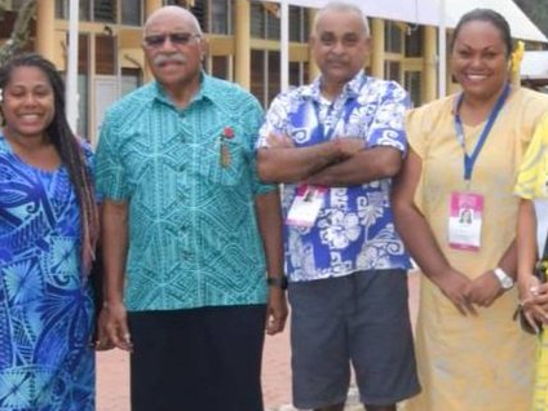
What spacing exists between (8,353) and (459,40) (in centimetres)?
180

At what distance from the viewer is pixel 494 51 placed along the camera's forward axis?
16.5ft

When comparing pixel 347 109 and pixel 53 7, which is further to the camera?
pixel 53 7

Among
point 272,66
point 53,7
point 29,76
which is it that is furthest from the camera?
point 272,66

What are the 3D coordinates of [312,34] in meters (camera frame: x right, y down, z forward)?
(0.13, -0.58, 5.27)

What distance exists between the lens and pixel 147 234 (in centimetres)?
519

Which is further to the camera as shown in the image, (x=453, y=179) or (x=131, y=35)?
(x=131, y=35)

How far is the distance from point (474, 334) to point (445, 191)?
1.58 ft

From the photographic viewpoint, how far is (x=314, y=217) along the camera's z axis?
5124mm

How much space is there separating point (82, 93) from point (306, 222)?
856 inches

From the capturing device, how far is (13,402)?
5.03 meters

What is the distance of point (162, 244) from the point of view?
17.0 ft

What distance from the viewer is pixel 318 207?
16.9 ft

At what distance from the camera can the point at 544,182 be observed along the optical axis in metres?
4.76

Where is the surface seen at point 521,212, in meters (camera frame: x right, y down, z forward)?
(0.78, 0.02, 4.86)

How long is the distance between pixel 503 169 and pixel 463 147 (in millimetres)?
162

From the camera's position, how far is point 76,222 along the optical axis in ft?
16.9

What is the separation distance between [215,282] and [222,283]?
0.03 metres

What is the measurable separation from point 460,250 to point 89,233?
123cm

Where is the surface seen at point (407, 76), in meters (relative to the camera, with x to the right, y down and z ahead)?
(3.22, -3.09, 37.30)

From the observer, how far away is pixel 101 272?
17.3ft

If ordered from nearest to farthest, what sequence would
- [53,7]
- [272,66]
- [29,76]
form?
[29,76] → [53,7] → [272,66]

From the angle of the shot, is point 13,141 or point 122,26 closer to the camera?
point 13,141
